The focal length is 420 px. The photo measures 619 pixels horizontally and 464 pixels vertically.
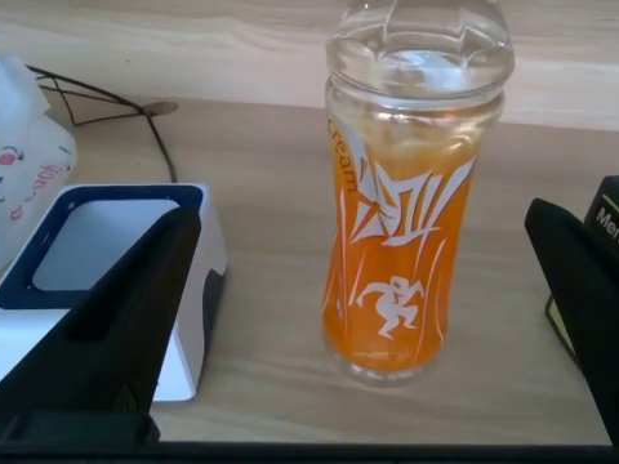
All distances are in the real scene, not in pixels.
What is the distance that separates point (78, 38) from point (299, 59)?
0.269 meters

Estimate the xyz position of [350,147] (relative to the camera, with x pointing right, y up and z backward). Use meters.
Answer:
(0.014, 0.029, -0.145)

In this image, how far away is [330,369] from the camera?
0.234m

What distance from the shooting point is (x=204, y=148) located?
46.1 cm

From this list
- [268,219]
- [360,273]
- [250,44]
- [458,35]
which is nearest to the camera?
[458,35]

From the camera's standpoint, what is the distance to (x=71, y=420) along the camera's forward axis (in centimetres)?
6.3

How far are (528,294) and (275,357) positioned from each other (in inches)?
6.72

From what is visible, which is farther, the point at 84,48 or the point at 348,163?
the point at 84,48

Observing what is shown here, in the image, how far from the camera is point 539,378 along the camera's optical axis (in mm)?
226

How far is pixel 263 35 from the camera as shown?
18.39 inches

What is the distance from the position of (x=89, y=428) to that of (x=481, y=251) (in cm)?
29.5

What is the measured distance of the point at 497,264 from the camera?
0.299 meters

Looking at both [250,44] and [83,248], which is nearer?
[83,248]

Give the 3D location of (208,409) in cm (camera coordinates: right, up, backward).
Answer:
(-5.1, -9.0, -21.8)

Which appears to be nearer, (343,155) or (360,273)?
(343,155)

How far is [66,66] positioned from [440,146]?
0.573 meters

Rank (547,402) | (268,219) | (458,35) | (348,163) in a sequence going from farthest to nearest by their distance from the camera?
(268,219), (547,402), (348,163), (458,35)

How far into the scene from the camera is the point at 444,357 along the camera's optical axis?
0.782 feet

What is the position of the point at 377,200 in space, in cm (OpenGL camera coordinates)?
(2.4, 1.1, -15.0)

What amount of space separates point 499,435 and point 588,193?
271mm

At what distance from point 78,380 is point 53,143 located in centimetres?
36.6

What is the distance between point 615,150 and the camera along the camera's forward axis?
430mm

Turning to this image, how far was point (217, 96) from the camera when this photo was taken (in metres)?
0.523
